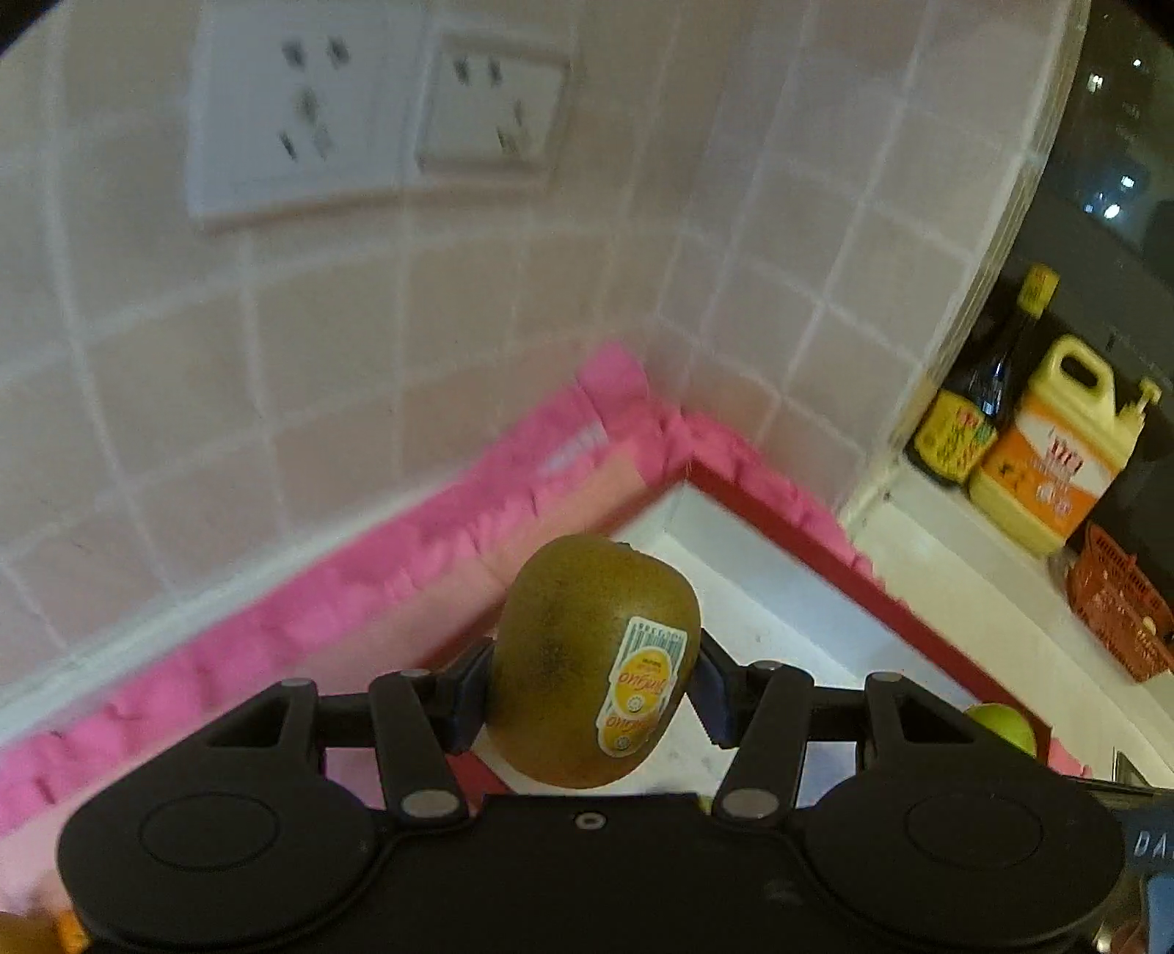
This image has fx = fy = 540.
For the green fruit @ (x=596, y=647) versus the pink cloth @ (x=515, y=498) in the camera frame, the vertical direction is down.
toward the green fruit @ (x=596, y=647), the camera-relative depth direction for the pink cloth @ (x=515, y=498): closer
